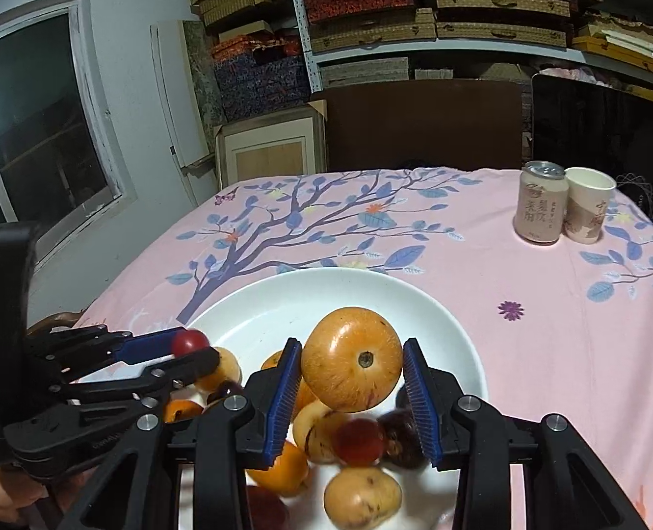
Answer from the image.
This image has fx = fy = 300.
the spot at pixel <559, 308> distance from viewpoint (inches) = 8.8
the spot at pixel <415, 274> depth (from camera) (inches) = 12.3
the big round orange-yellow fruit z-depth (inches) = 4.3
